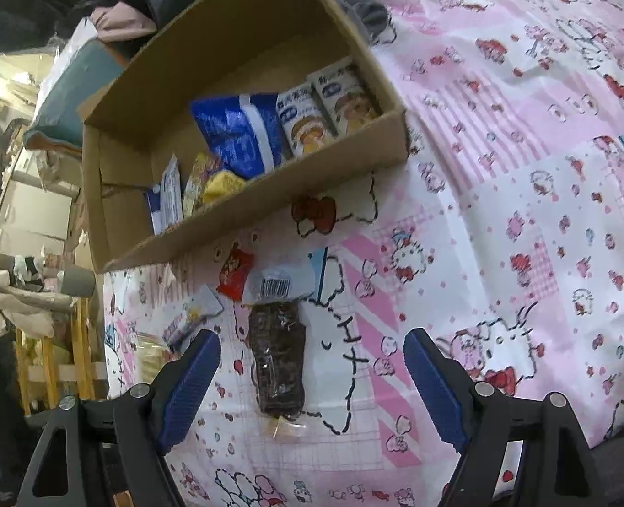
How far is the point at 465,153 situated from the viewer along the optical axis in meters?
0.172

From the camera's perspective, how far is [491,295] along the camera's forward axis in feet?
0.495

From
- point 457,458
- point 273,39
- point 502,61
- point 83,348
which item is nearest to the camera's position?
point 457,458

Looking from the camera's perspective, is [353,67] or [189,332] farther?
[189,332]

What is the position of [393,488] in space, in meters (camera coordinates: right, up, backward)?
(0.057, -0.162, -0.139)

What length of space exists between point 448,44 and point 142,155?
36.8cm

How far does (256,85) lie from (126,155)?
0.179 m

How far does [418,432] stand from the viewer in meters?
0.146

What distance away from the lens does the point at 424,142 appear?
0.637 ft

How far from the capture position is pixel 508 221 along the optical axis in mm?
150

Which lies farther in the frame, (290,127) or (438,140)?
(290,127)

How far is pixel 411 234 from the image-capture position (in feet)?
0.612

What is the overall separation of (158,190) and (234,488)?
335 millimetres

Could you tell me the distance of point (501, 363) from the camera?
0.136 meters

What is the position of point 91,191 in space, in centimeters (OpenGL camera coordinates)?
(-22.9, 6.6, -22.2)

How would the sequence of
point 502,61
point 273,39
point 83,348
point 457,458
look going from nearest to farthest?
1. point 457,458
2. point 502,61
3. point 273,39
4. point 83,348

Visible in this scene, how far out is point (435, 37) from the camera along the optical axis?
0.193m

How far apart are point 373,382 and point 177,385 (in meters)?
0.138

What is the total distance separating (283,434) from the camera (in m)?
0.188

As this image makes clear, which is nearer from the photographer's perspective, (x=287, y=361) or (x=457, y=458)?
(x=457, y=458)

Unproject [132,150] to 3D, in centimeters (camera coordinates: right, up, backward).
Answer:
(-22.4, 13.0, -28.5)

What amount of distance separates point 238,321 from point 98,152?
24.7 cm

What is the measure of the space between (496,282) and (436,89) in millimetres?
162
